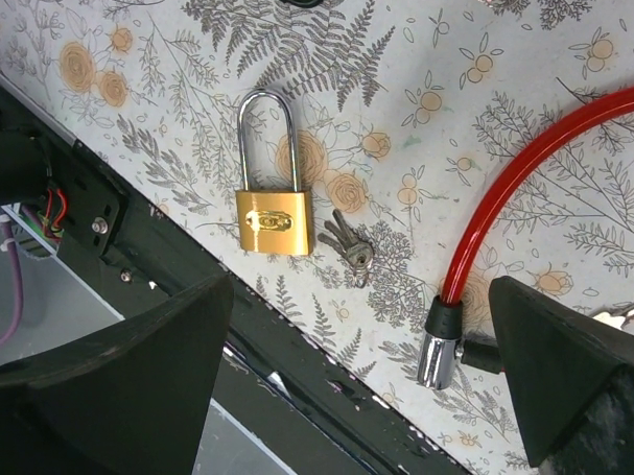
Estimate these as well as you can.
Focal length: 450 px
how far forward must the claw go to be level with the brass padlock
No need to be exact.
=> approx. 13 centimeters
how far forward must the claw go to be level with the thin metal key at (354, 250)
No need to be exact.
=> approx. 11 centimeters
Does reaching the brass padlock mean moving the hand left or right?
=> left
